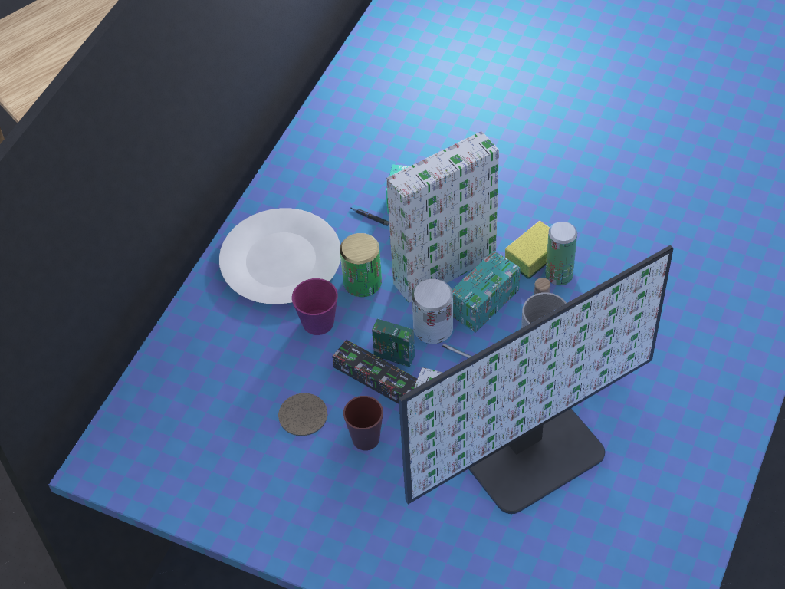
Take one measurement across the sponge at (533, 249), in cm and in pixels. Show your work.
True span ≈ 7.2 cm
Endpoints: (521, 235), (545, 264)
Span in the image = √((545 - 521)² + (264 - 235)²) = 38 px
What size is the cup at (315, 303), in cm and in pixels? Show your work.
True span ≈ 10.4 cm
Endpoints: (315, 278), (315, 334)
Span in the image = 334 - 278 = 56 px
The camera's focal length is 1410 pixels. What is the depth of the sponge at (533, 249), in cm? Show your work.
Depth = focal length × true span / span in the image = 1410 × 7.2 / 38 = 267.2 cm
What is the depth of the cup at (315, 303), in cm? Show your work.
Depth = focal length × true span / span in the image = 1410 × 10.4 / 56 = 261.9 cm
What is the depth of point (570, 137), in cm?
291.8
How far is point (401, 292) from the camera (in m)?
2.689
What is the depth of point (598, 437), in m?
2.486
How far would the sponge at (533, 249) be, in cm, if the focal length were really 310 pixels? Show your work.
Depth = focal length × true span / span in the image = 310 × 7.2 / 38 = 58.7 cm
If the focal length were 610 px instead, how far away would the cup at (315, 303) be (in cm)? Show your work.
Depth = focal length × true span / span in the image = 610 × 10.4 / 56 = 113.3 cm
